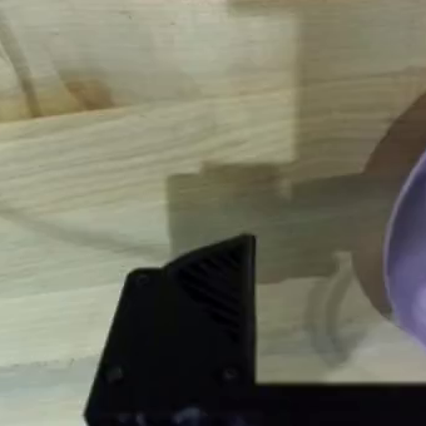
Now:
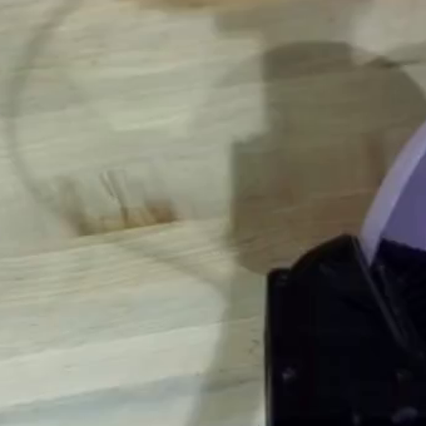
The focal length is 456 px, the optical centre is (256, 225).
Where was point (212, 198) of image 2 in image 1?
[170, 66]
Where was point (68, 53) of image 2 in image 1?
out of view
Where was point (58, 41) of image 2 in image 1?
out of view
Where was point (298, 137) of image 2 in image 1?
out of view
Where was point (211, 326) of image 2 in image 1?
hidden
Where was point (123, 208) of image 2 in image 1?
[24, 80]
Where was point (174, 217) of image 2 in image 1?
[111, 99]
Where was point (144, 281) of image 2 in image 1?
[70, 204]
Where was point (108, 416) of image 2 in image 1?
[36, 399]
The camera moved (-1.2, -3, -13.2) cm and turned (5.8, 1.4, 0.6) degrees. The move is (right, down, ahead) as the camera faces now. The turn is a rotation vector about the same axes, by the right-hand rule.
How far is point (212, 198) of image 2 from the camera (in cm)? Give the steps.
Match in image 1: (170, 66)
Lens distortion: small
Without the rotation = (170, 66) rotated by (-5.8, -1.4, -0.6) degrees = (160, 116)
Disparity in y = 116 - 198 = -82 px
Pixels from centre = 116 - 225 = -109 px
Depth = (focal length * move down - pixels from centre * move ahead) / disparity = (456 * (-3) - (-109) * (-13.2)) / (-82) = (-1368 - 1438.8) / (-82) = -2806.8 / (-82) = 34.2 cm
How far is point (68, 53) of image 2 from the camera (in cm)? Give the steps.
Match in image 1: out of view, so can't triangulate
Depth by eye ≈ 30.7 cm
